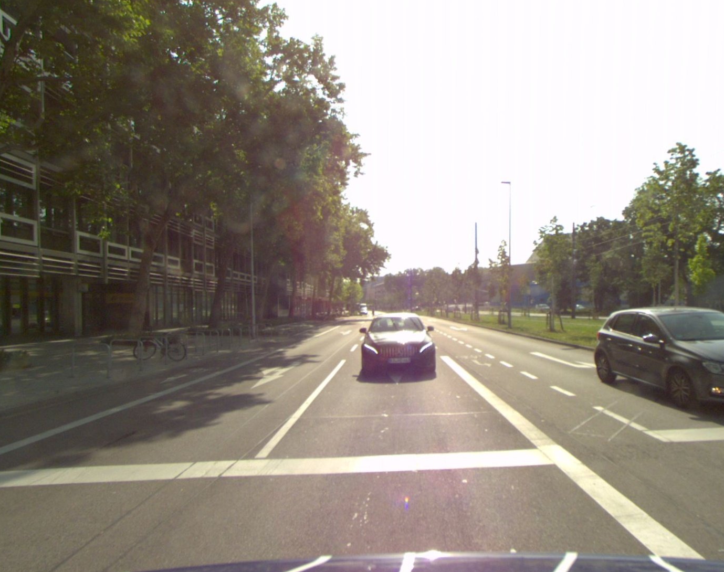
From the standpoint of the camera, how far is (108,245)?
28522 millimetres

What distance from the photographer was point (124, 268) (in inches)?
1228

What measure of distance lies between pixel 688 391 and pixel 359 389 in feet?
20.4

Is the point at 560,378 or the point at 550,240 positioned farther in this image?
the point at 550,240

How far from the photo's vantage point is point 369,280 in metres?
74.7

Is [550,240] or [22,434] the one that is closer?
[22,434]

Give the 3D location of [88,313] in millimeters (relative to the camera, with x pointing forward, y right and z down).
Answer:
(34328, -18144, 1918)

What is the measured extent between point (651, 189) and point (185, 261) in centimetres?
3653

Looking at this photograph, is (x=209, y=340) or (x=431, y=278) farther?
(x=431, y=278)

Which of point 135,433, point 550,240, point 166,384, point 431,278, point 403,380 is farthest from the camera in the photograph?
point 431,278

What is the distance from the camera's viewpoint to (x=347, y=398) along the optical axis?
30.6ft

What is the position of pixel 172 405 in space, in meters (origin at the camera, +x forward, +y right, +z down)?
(9.35, -3.51, 2.28)

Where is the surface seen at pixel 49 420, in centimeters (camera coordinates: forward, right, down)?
(858, -523, 230)

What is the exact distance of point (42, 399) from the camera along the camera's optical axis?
33.1 feet

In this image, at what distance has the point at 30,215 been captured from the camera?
24.4 meters

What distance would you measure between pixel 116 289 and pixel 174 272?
399cm

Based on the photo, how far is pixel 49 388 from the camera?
450 inches

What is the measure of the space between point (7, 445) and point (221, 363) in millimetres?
9610

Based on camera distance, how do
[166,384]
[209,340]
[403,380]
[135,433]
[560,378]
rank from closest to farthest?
[135,433] < [560,378] < [403,380] < [166,384] < [209,340]

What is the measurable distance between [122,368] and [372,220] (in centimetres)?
6221

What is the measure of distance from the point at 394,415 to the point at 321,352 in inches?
465

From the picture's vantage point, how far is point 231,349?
2146cm

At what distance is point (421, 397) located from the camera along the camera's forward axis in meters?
8.92
